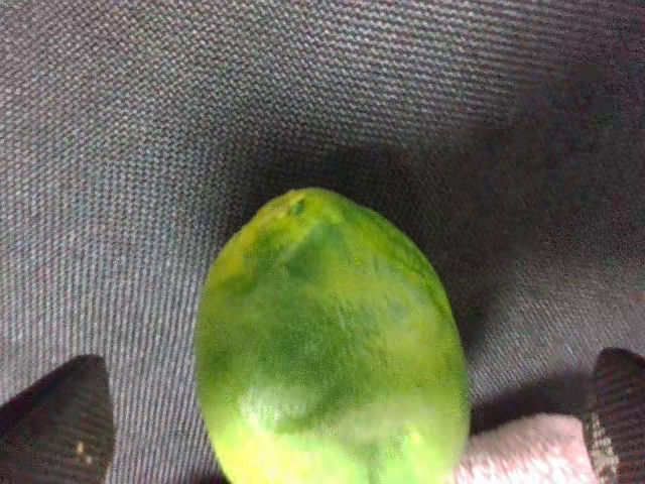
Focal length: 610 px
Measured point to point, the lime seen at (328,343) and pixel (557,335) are 3.9 in apart.
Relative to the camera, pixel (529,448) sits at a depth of 6.7 in.
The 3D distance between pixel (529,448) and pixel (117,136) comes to 5.4 in.
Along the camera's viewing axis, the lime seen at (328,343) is 4.6 in out.
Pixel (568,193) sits 6.4 in from the camera.
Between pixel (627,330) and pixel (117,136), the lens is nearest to pixel (117,136).
